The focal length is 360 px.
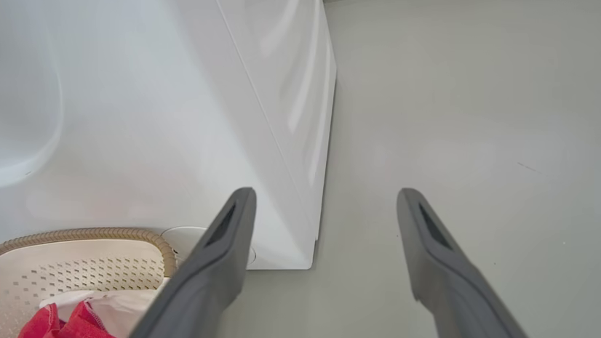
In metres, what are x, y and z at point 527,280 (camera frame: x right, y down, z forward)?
(0.233, 0.114, 0.366)

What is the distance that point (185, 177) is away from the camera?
295mm

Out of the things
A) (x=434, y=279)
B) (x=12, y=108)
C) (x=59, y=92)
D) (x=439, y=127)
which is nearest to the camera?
(x=434, y=279)

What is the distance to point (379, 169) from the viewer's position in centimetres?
50.8

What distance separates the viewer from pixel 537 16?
62.9 cm

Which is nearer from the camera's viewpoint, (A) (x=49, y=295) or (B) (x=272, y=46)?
(B) (x=272, y=46)

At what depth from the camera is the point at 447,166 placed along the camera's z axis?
18.89 inches

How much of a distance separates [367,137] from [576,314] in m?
0.33

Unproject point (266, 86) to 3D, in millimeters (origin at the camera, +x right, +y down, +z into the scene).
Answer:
(-28, -71, 300)

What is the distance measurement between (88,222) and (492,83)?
587mm

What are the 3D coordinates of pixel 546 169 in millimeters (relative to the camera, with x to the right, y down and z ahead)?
(310, 1, 437)

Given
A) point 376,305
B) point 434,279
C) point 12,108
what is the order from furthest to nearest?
point 376,305
point 12,108
point 434,279

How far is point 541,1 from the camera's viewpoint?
2.145 ft

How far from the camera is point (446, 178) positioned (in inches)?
18.45

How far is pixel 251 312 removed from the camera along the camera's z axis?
1.399 feet

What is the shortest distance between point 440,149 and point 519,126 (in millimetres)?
115

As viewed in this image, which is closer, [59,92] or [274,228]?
[59,92]

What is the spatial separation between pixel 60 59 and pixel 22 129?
0.12m

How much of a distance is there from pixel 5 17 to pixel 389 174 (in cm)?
42.8

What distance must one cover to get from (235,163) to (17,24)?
0.16 meters

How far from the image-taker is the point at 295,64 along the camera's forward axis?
1.272ft

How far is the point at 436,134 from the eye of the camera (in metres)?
0.52

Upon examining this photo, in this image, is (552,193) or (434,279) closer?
(434,279)
